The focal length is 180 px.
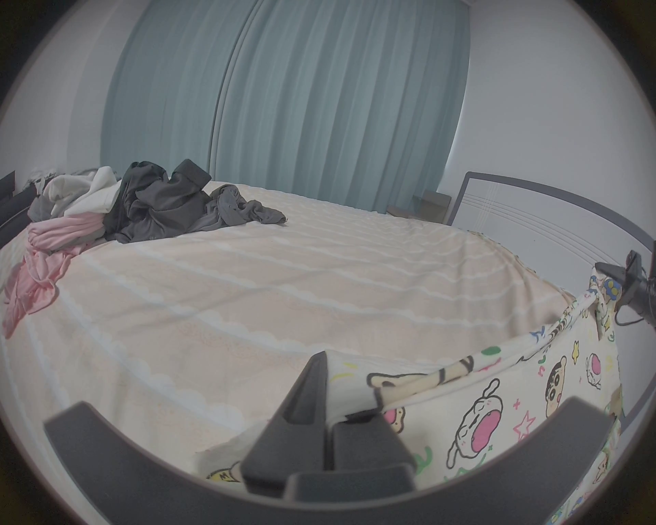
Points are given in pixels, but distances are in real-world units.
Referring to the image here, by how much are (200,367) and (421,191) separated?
1.660 metres

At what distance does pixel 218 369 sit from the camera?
0.379ft

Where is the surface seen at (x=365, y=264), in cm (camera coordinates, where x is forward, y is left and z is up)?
(34.8, -7.6, -0.5)

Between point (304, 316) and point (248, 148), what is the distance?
1.307 metres

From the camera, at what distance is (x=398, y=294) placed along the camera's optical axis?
275mm

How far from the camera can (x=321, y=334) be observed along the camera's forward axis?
0.575 feet

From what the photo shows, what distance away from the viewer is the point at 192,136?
3.065 ft

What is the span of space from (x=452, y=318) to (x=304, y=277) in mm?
245

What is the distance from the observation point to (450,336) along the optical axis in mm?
202

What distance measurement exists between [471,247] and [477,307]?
0.927 feet

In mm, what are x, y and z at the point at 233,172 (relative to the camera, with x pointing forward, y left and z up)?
(1107, 678, 654)

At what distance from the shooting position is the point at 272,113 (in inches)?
36.72

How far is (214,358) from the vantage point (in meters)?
0.122

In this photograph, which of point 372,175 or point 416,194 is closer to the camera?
point 372,175

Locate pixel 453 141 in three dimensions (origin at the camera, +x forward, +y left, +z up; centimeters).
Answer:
(104.8, -100.6, 96.2)

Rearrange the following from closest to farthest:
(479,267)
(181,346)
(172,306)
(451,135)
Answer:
1. (181,346)
2. (172,306)
3. (479,267)
4. (451,135)

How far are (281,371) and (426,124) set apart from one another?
1.693 m

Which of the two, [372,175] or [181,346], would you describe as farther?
[372,175]

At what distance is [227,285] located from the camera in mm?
208

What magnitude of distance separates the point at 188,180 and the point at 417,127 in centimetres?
153.5

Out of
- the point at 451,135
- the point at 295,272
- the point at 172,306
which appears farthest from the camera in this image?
the point at 451,135

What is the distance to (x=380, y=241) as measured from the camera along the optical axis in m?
0.519

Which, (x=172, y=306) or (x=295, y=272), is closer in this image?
(x=172, y=306)
